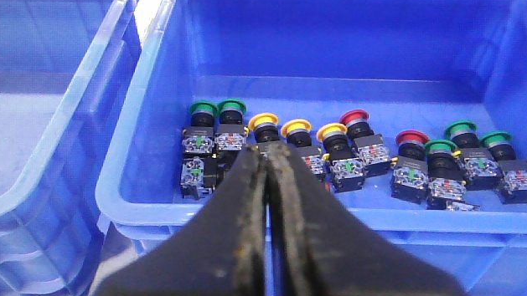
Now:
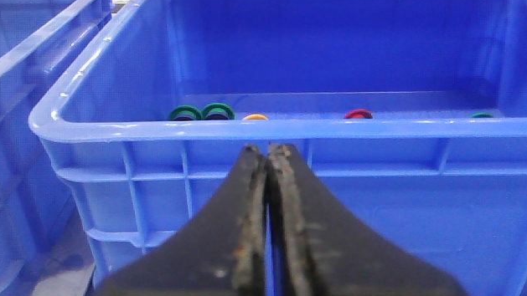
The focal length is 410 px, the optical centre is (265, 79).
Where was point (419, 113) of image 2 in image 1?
[411, 105]
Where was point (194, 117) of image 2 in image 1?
[211, 111]
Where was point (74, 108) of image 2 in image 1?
[126, 176]
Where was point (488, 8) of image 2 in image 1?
[490, 16]
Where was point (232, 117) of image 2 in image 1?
[244, 111]
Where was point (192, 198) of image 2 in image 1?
hidden
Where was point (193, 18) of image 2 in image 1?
[210, 14]
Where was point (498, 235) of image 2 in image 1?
[448, 270]
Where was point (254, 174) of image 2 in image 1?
on the gripper
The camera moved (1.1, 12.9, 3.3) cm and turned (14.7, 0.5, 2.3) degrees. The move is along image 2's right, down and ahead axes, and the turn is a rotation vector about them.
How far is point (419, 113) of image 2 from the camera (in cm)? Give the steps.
Same point in image 1: (411, 105)
Lens distortion: small
Corrected for the turn = (411, 105) rotated by (-14.7, -0.5, -2.3) degrees = (417, 208)
Parallax in y = 208 - 113 = 95 px
Pixels from centre = 208 - 79 = 129 px
Depth = (focal length * move down - pixels from centre * move ahead) / parallax = (410 * 12.9 - 129 * 3.3) / 95 = (5289 - 425.7) / 95 = 4863.3 / 95 = 51.2 cm
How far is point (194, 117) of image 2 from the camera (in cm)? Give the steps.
Same point in image 1: (211, 111)
Lens distortion: small
Corrected for the turn = (211, 111) rotated by (-14.7, -0.5, -2.3) degrees = (208, 224)
Parallax in y = 224 - 117 = 107 px
Pixels from centre = 224 - 79 = 145 px
Depth = (focal length * move down - pixels from centre * move ahead) / parallax = (410 * 12.9 - 145 * 3.3) / 107 = (5289 - 478.5) / 107 = 4810.5 / 107 = 45.0 cm
